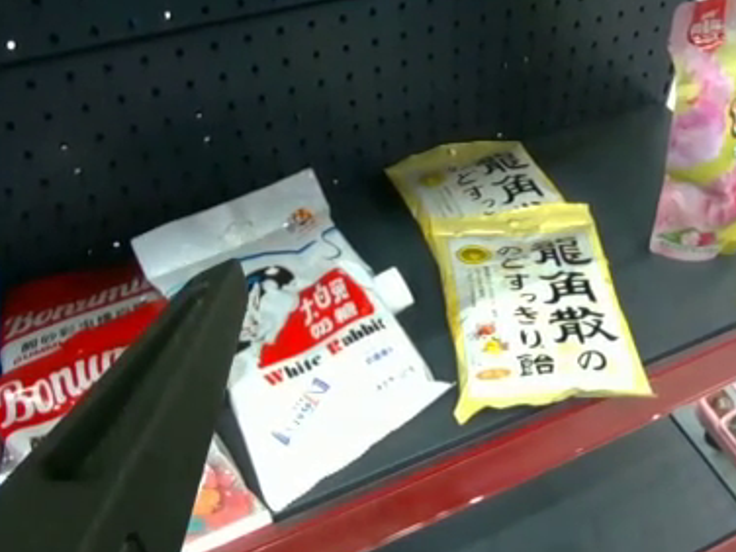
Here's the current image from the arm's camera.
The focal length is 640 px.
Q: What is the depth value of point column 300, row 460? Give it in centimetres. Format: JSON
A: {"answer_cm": 39.0}
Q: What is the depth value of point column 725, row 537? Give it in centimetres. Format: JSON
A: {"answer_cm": 71.0}
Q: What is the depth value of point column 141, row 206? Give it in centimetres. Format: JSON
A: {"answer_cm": 54.6}
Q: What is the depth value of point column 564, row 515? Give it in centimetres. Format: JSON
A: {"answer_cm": 74.4}
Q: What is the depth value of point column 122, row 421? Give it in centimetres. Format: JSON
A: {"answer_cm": 9.2}
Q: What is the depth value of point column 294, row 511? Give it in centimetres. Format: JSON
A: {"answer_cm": 38.4}
